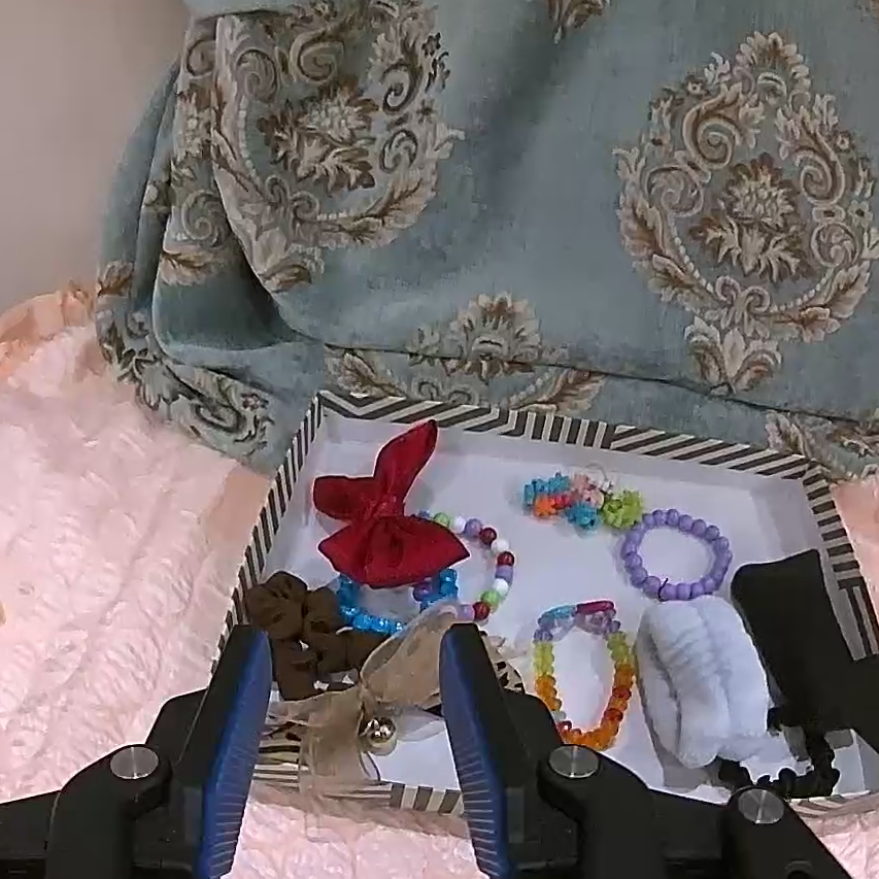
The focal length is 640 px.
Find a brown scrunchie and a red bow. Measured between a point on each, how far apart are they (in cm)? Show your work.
Brown scrunchie: at (302, 622), depth ≈ 27.4 cm
Red bow: at (387, 548), depth ≈ 29.7 cm
Offset across the image ≈ 4.9 cm
Depth offset = 29.7 - 27.4 = 2.3 cm
Straight-line distance = sqrt(offset across the image^2 + depth offset^2) = sqrt(4.9^2 + 2.3^2) = 5.4 cm
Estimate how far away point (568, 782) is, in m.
0.072
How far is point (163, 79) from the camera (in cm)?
37.4
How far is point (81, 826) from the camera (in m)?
0.062
